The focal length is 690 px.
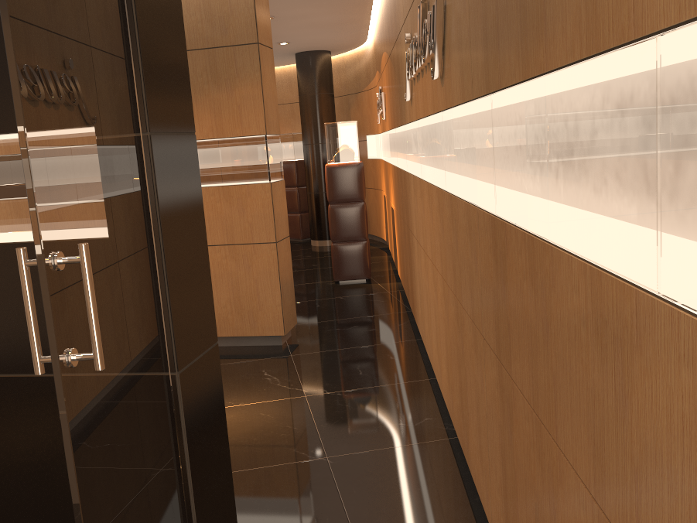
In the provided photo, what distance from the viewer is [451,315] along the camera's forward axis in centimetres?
364

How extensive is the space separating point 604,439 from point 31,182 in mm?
1362

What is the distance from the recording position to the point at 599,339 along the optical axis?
1.36 m

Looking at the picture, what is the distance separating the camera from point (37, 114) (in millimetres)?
1609

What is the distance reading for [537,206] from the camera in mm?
1774

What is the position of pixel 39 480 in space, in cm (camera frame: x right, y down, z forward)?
(-123, 87, 275)

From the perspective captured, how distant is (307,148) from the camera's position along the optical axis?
38.7 feet

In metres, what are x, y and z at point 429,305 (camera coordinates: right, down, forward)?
(0.57, 0.31, 4.79)

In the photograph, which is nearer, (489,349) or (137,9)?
(137,9)

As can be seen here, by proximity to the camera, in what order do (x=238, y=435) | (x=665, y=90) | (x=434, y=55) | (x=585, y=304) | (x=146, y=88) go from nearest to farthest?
(x=665, y=90)
(x=585, y=304)
(x=146, y=88)
(x=434, y=55)
(x=238, y=435)

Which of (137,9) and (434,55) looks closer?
(137,9)

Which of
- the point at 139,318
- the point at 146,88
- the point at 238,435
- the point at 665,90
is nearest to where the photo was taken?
the point at 665,90

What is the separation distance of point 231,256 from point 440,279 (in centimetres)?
254

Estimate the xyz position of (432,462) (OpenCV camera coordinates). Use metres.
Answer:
(0.46, 1.08, 3.71)

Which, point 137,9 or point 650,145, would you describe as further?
point 137,9

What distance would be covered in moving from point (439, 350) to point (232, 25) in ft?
10.5

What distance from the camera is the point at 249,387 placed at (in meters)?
5.11

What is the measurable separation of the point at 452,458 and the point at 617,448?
99.8 inches

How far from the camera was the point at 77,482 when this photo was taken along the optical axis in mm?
1693

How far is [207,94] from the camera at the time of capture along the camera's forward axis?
19.0 feet

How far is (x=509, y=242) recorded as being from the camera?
2.11 m

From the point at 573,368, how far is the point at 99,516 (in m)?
1.26

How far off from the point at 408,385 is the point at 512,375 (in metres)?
2.73
